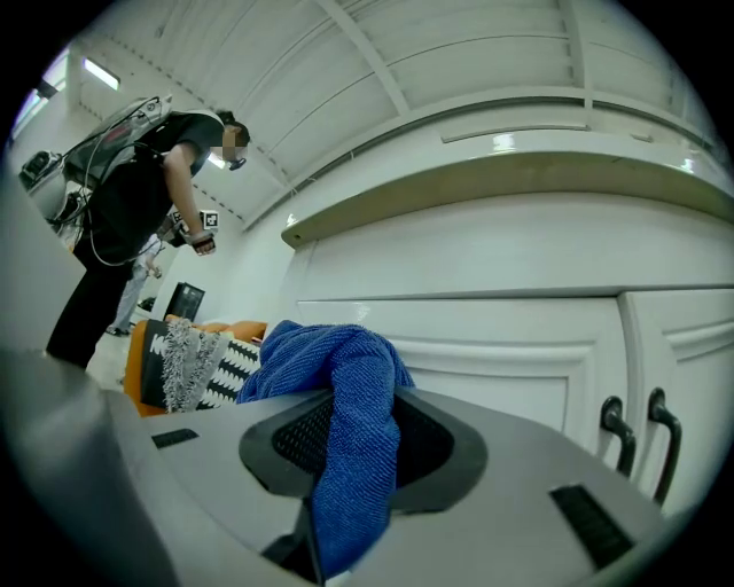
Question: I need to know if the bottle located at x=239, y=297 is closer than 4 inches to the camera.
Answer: not found

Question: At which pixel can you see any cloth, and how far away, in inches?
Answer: x=344, y=402, 3.0 inches

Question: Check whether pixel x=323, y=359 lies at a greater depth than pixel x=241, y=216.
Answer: no

